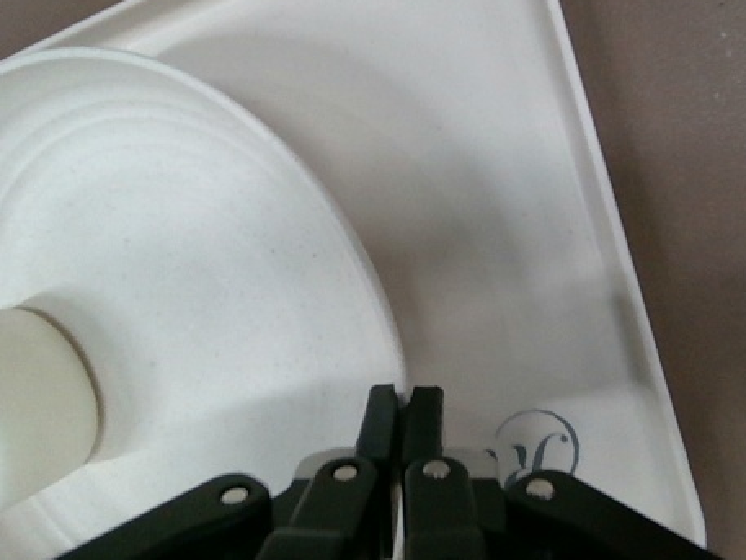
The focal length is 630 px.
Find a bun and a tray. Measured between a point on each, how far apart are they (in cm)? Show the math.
Bun: at (4, 408), depth: about 17.2 cm
Tray: at (475, 75), depth: about 18.3 cm
Difference in the image plane: about 16.0 cm
Depth difference = 18.3 - 17.2 = 1.1 cm
Total distance = sqrt(difference in the image plane^2 + depth difference^2) = sqrt(16.0^2 + 1.1^2) = 16.0 cm
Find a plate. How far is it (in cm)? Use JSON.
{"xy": [167, 221], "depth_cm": 17.7}
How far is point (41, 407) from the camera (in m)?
0.180
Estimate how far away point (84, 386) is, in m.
0.191
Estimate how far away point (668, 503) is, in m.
0.175
